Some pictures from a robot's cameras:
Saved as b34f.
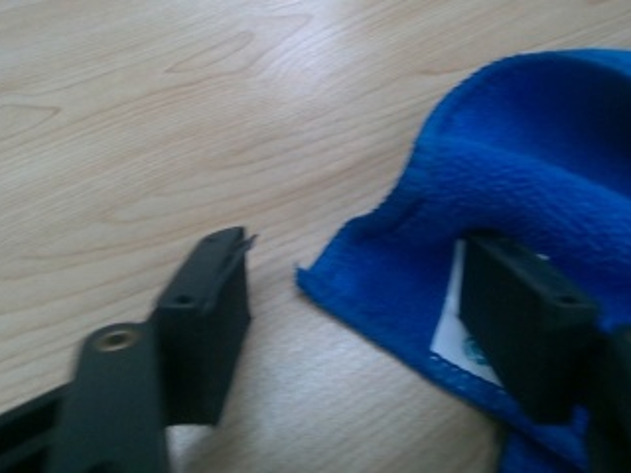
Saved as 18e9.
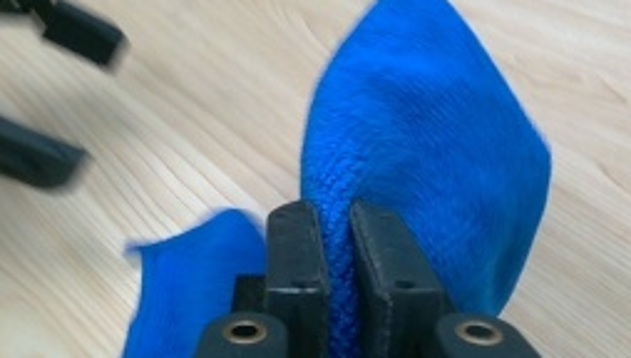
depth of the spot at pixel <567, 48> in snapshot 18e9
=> 31.4 centimetres.
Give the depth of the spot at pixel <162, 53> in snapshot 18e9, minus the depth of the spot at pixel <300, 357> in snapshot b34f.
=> 24.1 centimetres.
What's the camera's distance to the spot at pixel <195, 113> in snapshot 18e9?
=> 29.5 centimetres.
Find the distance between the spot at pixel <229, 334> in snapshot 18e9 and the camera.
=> 6.9 centimetres.
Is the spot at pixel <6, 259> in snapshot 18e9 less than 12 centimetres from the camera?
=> No.
